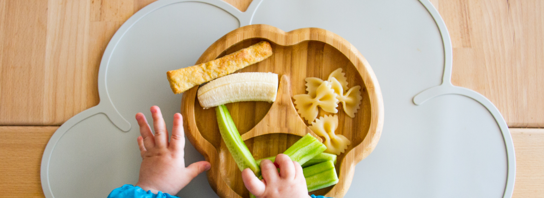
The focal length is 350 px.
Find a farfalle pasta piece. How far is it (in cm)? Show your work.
Location: (316, 101)
Edge pixels: (296, 111), (335, 94)
Apparent size = √((335 − 296)² + (111 − 94)²) = 43 px
Real size ≈ 4.3 cm
Depth = focal length × real size ÷ apparent size = 350 × 4.3 ÷ 43 = 35.0 cm
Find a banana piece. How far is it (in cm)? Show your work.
Location: (238, 88)
Edge pixels: (196, 95), (277, 83)
Apparent size = √((277 − 196)² + (95 − 83)²) = 82 px
Real size ≈ 7.9 cm
Depth = focal length × real size ÷ apparent size = 350 × 7.9 ÷ 82 = 33.7 cm
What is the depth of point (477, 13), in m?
0.417
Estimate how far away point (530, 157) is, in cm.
39.8
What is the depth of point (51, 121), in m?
0.390
